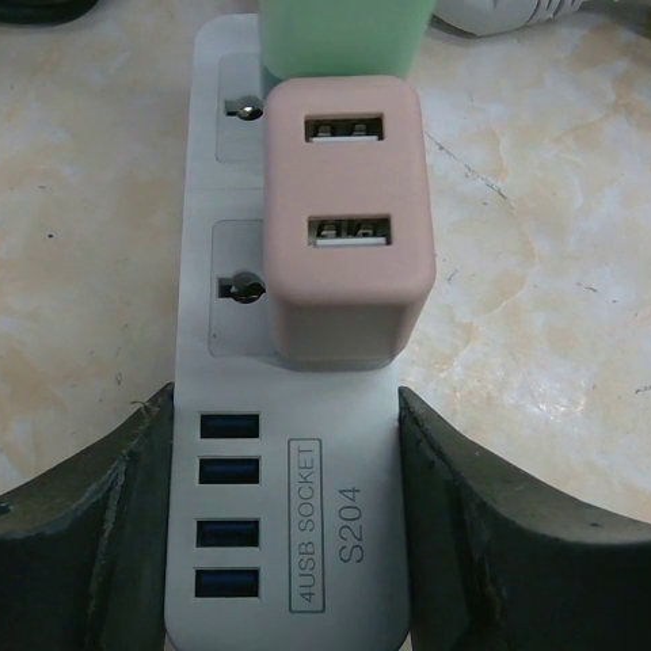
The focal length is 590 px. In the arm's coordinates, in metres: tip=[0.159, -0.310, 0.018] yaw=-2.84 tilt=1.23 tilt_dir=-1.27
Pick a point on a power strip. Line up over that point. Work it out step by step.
Power strip: at (285, 518)
Spot straight below the gripper: (288, 401)
Error right in the picture ≈ -0.001 m
Error up in the picture ≈ -0.029 m
Picture right, in the arm's axes = (cos(yaw), sin(yaw)) = (cos(-2.84), sin(-2.84)) = (-0.955, -0.297)
Picture up, in the arm's axes = (-sin(yaw), cos(yaw)) = (0.297, -0.955)
Move = error right * picture right + error up * picture up = -0.001 * (-0.955, -0.297) + (-0.029) * (0.297, -0.955) = (-0.008, 0.028) m
Goal = tip + move = (0.159, -0.310) + (-0.008, 0.028) = (0.151, -0.282) m
Distance to move = sqrt((-0.008)^2 + 0.028^2) = 0.029 m
Lined up already (within 0.02 m)? 0.029 >= 0.02, so no
